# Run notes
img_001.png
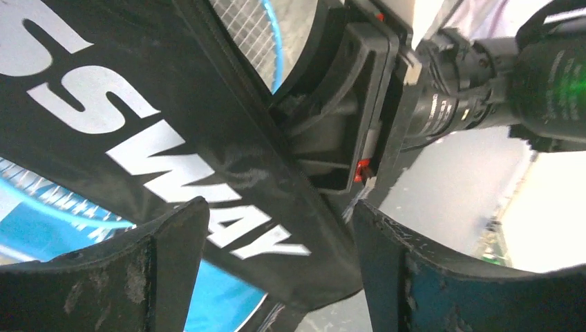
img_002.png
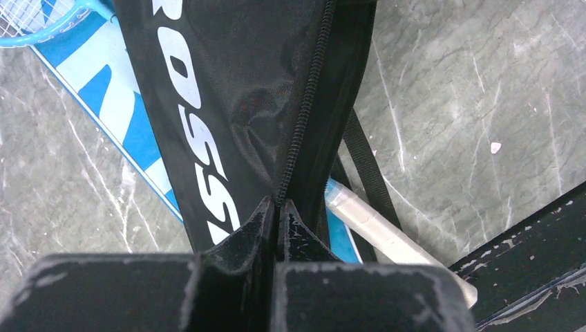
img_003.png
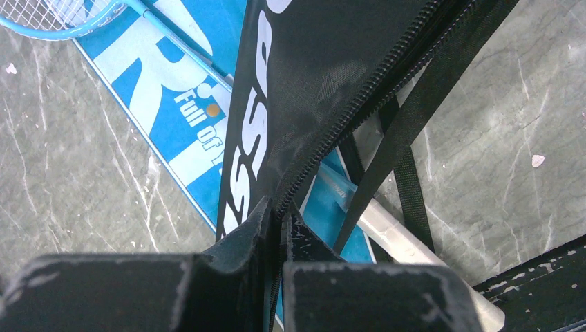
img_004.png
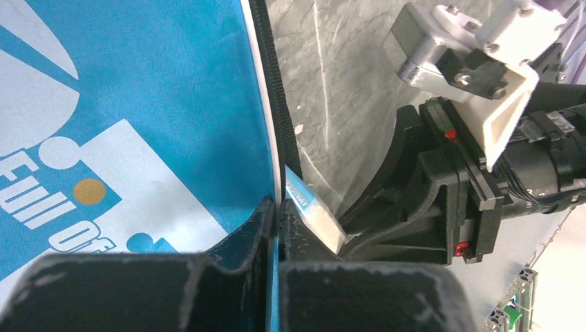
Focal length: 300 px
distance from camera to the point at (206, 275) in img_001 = 302 millimetres.
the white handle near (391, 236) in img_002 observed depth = 254 millimetres.
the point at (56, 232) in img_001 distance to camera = 225 millimetres.
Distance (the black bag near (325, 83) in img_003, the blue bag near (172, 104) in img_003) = 190 millimetres.
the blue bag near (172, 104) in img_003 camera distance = 264 millimetres.
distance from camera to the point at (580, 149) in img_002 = 255 millimetres.
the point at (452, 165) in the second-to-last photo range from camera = 247 millimetres.
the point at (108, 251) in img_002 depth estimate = 307 millimetres.
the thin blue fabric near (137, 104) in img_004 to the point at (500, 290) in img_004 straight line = 744 millimetres.
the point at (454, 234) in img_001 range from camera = 638 millimetres.
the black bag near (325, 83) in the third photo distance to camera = 117 millimetres.
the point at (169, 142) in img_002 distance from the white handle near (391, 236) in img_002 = 206 millimetres.
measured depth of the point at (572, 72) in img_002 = 244 millimetres.
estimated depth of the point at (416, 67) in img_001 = 128 millimetres.
